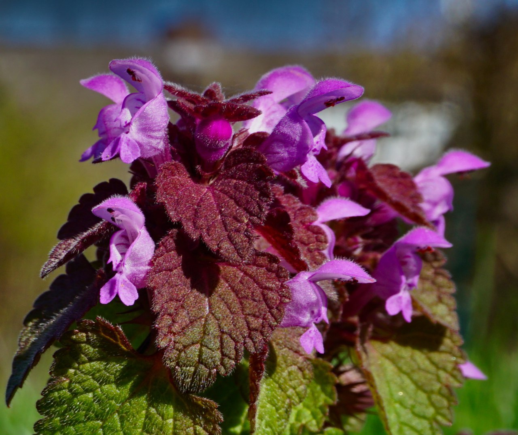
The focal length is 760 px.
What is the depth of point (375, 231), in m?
0.10
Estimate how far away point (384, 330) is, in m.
0.10
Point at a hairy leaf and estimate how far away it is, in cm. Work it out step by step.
Position in the image: (116, 390)
Opposite edges: (51, 371), (220, 419)
Size in the image = √((220 − 51)² + (419 − 371)²) = 176 px
True size ≈ 1.8 cm
Distance = focal length × true size ÷ size in the image = 760 × 1.8 ÷ 176 = 7.8 cm
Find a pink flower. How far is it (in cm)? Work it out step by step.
Position in the image: (297, 119)
Opposite edges: (286, 170), (305, 70)
Size in the image = √((305 − 286)² + (170 − 70)²) = 102 px
True size ≈ 1.1 cm
Distance = focal length × true size ÷ size in the image = 760 × 1.1 ÷ 102 = 8.2 cm
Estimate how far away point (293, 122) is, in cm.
8.0
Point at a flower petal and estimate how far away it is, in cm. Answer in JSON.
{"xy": [340, 271], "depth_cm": 8.0}
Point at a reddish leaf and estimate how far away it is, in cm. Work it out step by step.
Position in the image: (212, 309)
Opposite edges: (182, 389), (229, 264)
Size in the image = √((229 − 182)² + (389 − 264)²) = 134 px
True size ≈ 1.3 cm
Distance = focal length × true size ÷ size in the image = 760 × 1.3 ÷ 134 = 7.4 cm
